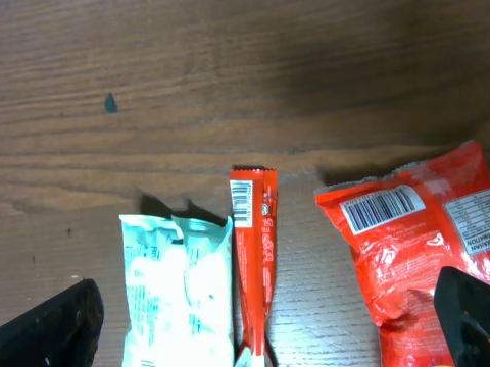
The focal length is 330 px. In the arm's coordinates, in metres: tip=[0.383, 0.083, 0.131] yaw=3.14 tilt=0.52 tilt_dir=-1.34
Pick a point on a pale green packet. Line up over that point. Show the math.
Pale green packet: at (178, 248)
Going straight down, the gripper lands at: (287, 246)
Error right in the image ≈ -0.071 m
Error up in the image ≈ 0.000 m
Image right, in the arm's axes = (cos(yaw), sin(yaw)) = (cos(3.14), sin(3.14)) = (-1.000, 0.002)
Image up, in the arm's axes = (-sin(yaw), cos(yaw)) = (-0.002, -1.000)
Move = error right × image right + error up × image up = -0.071 × (-1.000, 0.002) + 0.000 × (-0.002, -1.000) = (0.071, 0.000) m
Target = tip + move = (0.383, 0.083) + (0.071, 0.000) = (0.454, 0.083) m
Length of the move = √(0.071² + 0.000²) = 0.071 m
Lined up before moving (within 0.02 m)? 0.071 ≥ 0.02, so no
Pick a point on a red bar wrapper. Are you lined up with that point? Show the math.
Red bar wrapper: at (417, 218)
Going straight down, the gripper lands at: (287, 246)
Error right in the image ≈ 0.076 m
Error up in the image ≈ 0.021 m
Image right, in the arm's axes = (cos(yaw), sin(yaw)) = (cos(3.14), sin(3.14)) = (-1.000, 0.002)
Image up, in the arm's axes = (-sin(yaw), cos(yaw)) = (-0.002, -1.000)
Move = error right × image right + error up × image up = 0.076 × (-1.000, 0.002) + 0.021 × (-0.002, -1.000) = (-0.076, -0.021) m
Target = tip + move = (0.383, 0.083) + (-0.076, -0.021) = (0.307, 0.062) m
Length of the move = √((-0.076)² + (-0.021)²) = 0.079 m
Lined up (within 0.02 m)? 0.079 ≥ 0.02, so no
